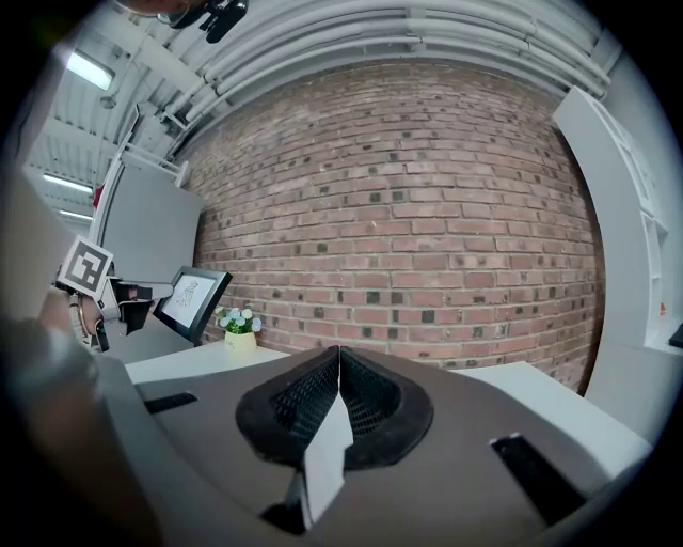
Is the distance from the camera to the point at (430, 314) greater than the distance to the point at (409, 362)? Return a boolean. True
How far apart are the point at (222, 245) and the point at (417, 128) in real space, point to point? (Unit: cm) 108.1
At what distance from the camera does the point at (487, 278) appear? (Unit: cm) 42.0
